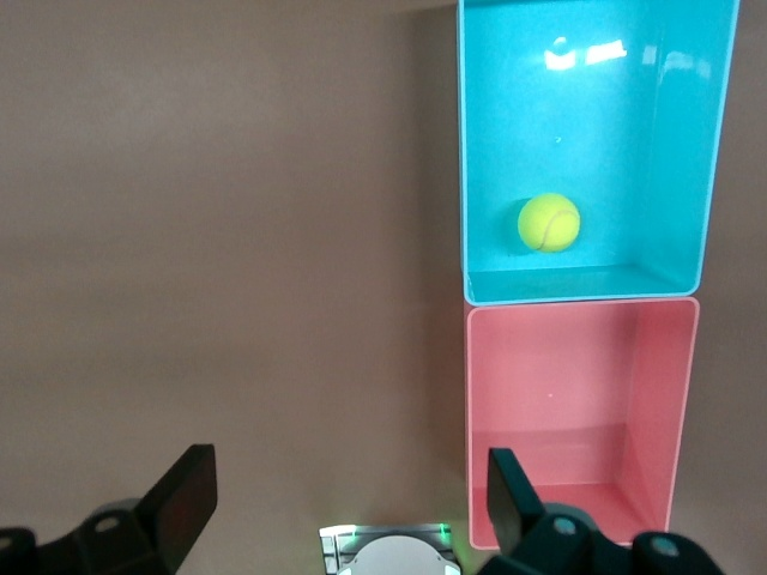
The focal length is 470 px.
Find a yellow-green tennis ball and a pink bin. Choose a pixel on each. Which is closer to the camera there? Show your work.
Yellow-green tennis ball: at (549, 218), depth: about 49.8 cm
Pink bin: at (577, 386), depth: about 60.9 cm
Compare the depths: 49.8 < 60.9
Closer: yellow-green tennis ball
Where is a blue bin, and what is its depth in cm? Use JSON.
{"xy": [592, 98], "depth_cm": 51.5}
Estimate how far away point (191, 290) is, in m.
0.592
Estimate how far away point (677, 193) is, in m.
0.484
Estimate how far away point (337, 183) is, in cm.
54.9
